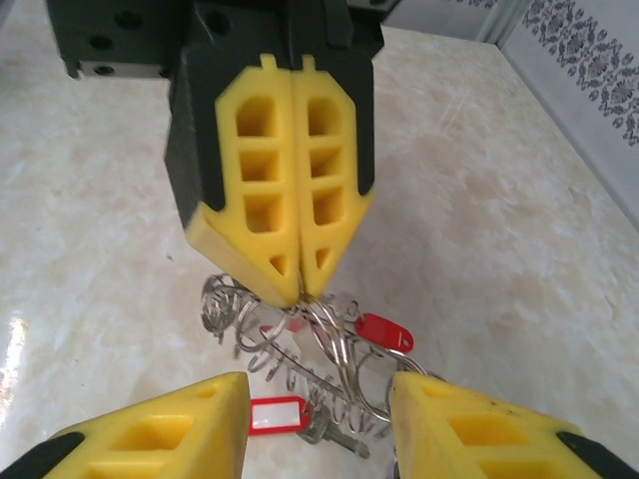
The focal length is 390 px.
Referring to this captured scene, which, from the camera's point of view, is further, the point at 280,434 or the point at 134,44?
the point at 280,434

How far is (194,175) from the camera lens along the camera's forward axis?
0.096m

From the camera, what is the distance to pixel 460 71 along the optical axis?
0.603m

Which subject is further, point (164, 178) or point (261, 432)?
point (164, 178)

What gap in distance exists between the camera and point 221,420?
6.9 centimetres

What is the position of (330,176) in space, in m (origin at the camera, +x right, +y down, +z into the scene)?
(0.003, -0.019, 0.110)

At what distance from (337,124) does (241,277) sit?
0.170 ft

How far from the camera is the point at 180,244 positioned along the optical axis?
1.019ft

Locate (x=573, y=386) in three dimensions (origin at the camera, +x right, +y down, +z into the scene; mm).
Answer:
(211, 119, 322)

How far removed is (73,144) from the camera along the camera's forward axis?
0.343 meters

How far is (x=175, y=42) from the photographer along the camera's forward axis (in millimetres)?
108

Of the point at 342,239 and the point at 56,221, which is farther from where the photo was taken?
the point at 56,221

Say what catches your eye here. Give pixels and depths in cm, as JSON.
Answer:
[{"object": "silver blade", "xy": [344, 439], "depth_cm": 25.7}]

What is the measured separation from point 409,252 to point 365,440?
16.9 cm

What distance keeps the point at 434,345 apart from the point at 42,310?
28.4cm

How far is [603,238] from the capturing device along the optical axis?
447 mm

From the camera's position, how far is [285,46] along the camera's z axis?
0.101 meters

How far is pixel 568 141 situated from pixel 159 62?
638 millimetres
